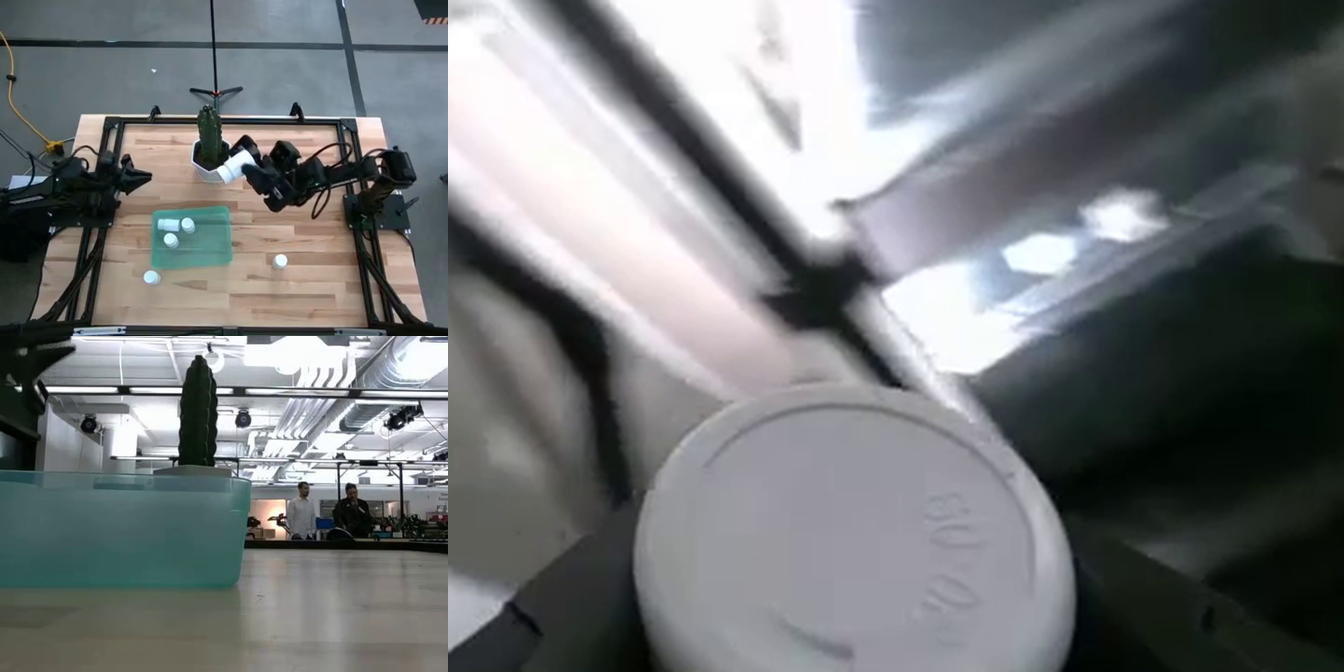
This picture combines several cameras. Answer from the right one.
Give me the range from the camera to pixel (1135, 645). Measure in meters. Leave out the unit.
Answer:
0.07
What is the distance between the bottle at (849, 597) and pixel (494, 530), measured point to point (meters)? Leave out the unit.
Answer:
3.76
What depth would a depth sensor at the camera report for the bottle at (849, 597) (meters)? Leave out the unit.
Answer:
0.08
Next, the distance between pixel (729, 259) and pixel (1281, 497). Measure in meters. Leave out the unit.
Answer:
2.74
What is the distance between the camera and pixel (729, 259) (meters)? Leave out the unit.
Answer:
1.75
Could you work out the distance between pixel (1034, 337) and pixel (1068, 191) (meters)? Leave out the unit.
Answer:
0.62
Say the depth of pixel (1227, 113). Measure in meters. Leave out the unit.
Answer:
3.64
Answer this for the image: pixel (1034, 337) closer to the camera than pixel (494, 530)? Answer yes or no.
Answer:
no
